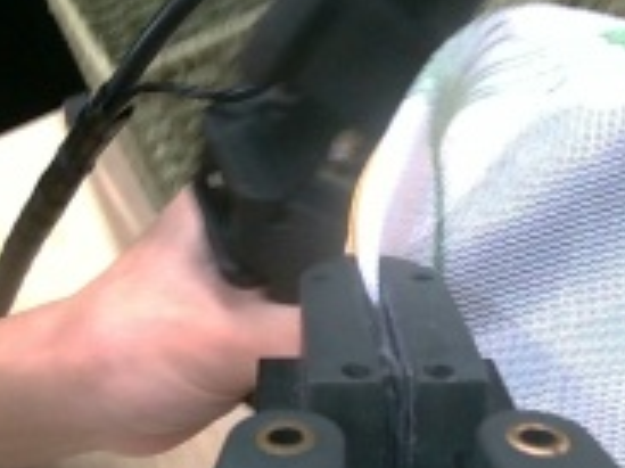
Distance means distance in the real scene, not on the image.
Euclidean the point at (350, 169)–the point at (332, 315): 7.0cm
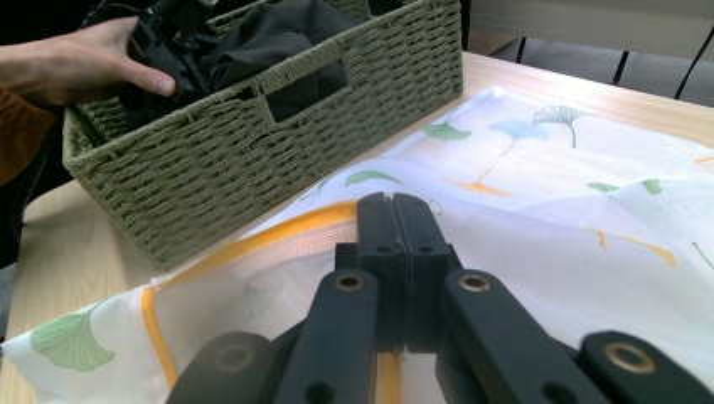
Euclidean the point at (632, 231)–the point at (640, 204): 2.7cm
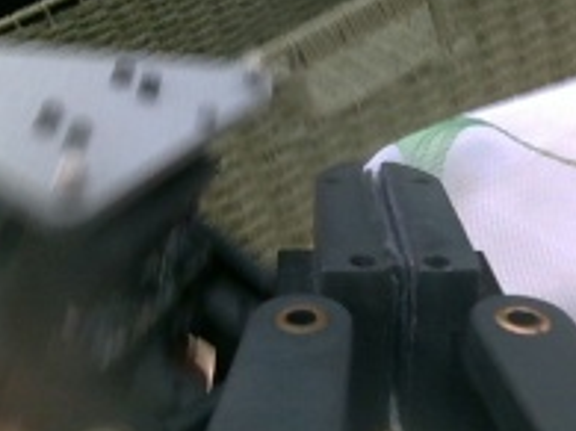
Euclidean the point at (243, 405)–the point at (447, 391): 3.2cm
